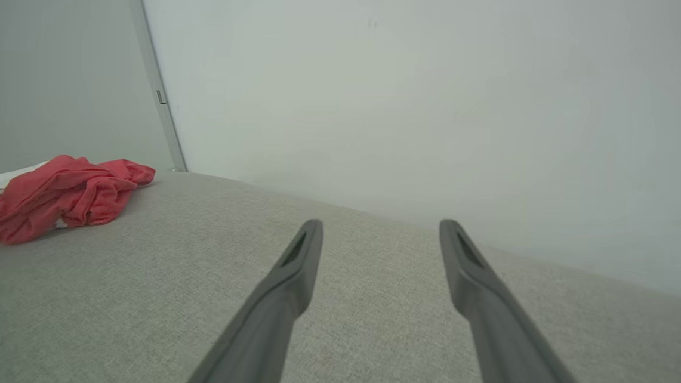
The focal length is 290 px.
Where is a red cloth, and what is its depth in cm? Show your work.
Location: (75, 191)
Opposite edges: (64, 155), (80, 226)
Span in pixels = √((80 − 64)² + (226 − 155)²) = 73 px
Actual span ≈ 8.5 cm
Depth = focal length × actual span ÷ span in pixels = 290 × 8.5 ÷ 73 = 33.8 cm
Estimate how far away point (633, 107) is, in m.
0.369
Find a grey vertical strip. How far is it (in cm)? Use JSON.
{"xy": [160, 90], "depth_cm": 79.7}
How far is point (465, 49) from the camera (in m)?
0.437
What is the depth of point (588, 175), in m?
0.421
